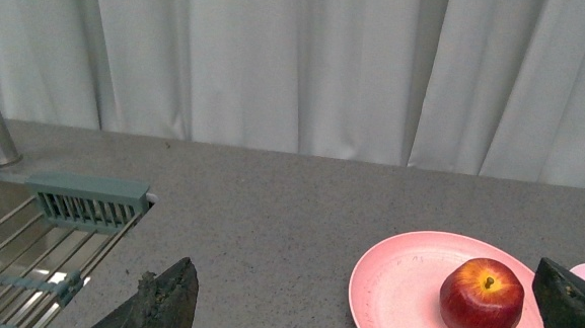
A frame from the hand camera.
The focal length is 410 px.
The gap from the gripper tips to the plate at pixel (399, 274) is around 40.3 cm.
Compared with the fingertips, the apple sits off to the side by 14.1 cm to the right.
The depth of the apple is 38.1 cm.
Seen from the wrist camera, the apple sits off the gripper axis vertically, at 20.2 cm down.
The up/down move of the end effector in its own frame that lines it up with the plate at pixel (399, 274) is 25.9 cm down.
